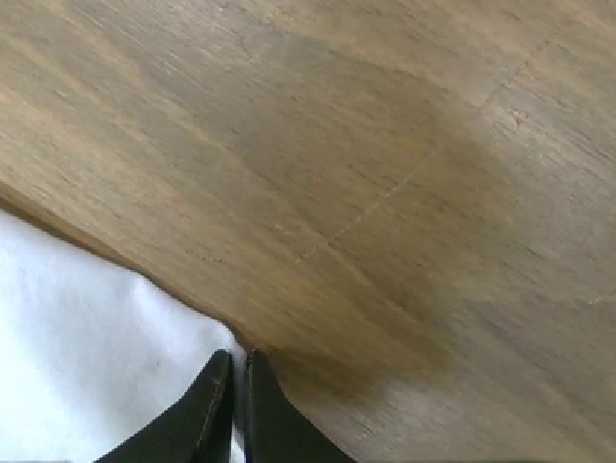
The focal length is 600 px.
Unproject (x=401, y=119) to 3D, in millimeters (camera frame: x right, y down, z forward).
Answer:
(20, -24, 131)

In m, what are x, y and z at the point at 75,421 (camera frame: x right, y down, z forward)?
(-0.062, 0.051, 0.151)

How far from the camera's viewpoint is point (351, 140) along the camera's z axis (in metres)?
0.133

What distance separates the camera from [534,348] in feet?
0.460

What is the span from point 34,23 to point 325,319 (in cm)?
9.6

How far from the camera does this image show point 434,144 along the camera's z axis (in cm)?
13.2

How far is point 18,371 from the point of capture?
0.149 m

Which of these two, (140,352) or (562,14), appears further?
(140,352)

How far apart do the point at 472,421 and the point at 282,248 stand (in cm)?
6.3

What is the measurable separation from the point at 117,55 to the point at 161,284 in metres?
0.055

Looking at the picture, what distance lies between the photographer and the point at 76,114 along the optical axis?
0.456ft

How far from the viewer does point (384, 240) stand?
0.138m

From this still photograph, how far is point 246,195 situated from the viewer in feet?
0.456

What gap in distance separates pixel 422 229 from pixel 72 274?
0.086m

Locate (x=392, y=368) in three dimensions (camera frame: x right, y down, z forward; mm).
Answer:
(20, 34, 145)

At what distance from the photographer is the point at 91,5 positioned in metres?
0.133

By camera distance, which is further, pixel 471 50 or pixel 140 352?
pixel 140 352

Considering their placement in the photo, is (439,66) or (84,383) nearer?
(439,66)

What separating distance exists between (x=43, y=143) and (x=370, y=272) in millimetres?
85

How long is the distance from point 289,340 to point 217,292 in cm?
2.1

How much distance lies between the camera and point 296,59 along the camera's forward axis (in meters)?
0.131
